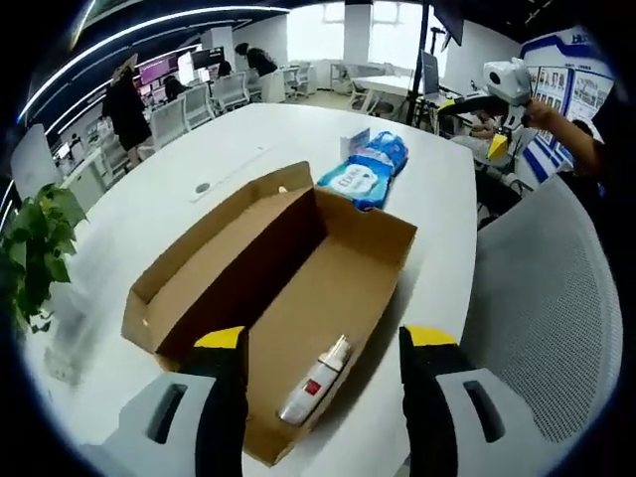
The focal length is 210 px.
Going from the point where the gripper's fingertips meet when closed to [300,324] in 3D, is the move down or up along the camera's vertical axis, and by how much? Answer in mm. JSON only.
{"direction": "down", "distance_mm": 60}

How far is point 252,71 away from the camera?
2.606 meters

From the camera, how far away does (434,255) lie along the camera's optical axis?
1.032 feet

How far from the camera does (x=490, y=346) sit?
0.189 metres

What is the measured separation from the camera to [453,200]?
410 mm

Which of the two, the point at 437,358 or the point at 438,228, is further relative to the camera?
the point at 438,228

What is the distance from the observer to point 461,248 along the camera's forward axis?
323 millimetres

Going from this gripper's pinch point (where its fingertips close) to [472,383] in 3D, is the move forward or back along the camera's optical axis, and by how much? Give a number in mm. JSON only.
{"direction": "back", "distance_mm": 77}

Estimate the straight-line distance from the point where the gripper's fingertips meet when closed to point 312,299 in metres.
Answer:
0.149

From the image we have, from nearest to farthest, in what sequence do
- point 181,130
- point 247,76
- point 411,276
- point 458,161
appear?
point 411,276 < point 458,161 < point 181,130 < point 247,76

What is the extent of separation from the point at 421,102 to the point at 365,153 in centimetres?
61.4

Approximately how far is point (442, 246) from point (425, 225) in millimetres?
55

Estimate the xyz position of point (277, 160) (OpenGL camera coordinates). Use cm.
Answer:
(-12.4, 19.5, -50.9)

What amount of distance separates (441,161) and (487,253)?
0.341 meters

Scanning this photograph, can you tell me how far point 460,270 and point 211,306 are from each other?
14.18 inches

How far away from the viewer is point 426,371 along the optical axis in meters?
0.064

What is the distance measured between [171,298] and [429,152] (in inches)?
28.23

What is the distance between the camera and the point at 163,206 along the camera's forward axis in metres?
0.408

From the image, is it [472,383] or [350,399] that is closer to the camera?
[472,383]

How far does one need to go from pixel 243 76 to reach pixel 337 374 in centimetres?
366.6

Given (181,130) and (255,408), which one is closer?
(255,408)

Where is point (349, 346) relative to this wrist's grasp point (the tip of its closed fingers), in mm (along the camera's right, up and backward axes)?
(29, -75, -91)

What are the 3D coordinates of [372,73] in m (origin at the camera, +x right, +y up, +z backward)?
(0.967, 3.389, -3.321)

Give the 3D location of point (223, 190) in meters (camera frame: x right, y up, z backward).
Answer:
(-0.234, 0.104, -0.431)

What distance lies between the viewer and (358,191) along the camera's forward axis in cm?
36.9

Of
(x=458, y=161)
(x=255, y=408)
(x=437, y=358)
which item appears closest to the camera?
(x=437, y=358)

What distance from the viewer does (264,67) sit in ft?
8.108
